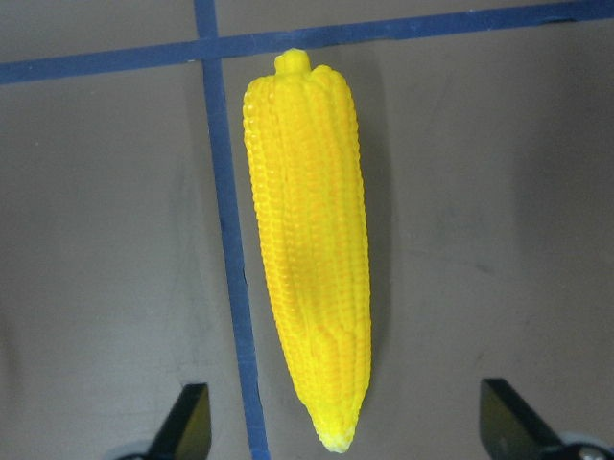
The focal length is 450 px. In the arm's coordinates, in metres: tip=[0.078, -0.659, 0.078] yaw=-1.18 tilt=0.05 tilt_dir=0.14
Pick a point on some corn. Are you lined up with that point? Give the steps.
Corn: pixel (299, 114)
Going straight down, the gripper lands at: (336, 360)
Gap right in the picture ≈ -0.013 m
Gap up in the picture ≈ 0.104 m
Picture right, in the arm's axes = (cos(yaw), sin(yaw)) = (cos(-1.18), sin(-1.18)) = (0.381, -0.925)
Picture up, in the arm's axes = (-sin(yaw), cos(yaw)) = (0.925, 0.381)
Move = gap right × picture right + gap up × picture up = -0.013 × (0.381, -0.925) + 0.104 × (0.925, 0.381) = (0.091, 0.052) m
Goal = tip + move = (0.078, -0.659) + (0.091, 0.052) = (0.169, -0.607) m
Distance to move = √(0.091² + 0.052²) = 0.105 m
Lined up (within 0.02 m)? 0.105 ≥ 0.02, so no
